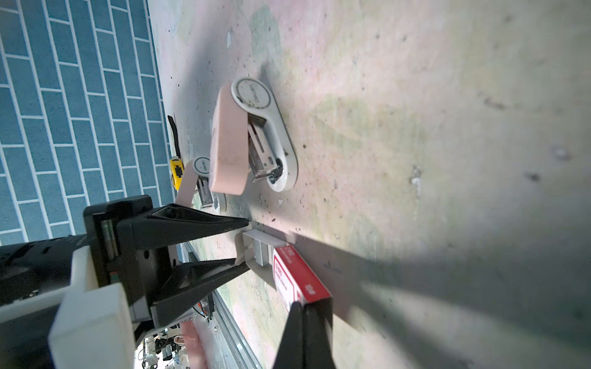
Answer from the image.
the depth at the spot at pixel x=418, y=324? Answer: 7.6 cm
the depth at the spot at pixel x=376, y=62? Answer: 7.5 cm
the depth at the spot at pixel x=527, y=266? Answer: 5.1 cm
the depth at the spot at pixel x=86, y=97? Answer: 55.6 cm
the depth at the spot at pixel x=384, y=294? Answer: 8.6 cm
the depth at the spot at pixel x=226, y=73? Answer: 18.9 cm
